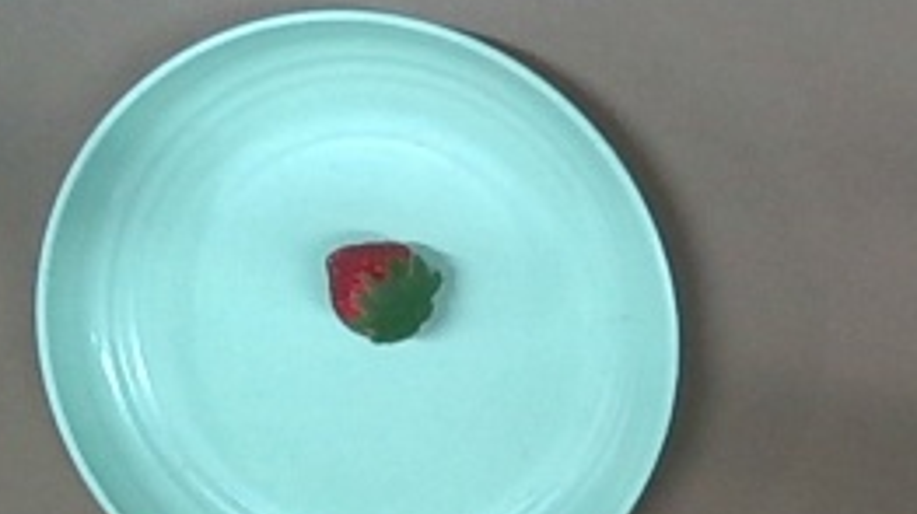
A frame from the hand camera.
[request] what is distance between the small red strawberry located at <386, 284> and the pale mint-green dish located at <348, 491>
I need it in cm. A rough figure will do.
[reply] 8
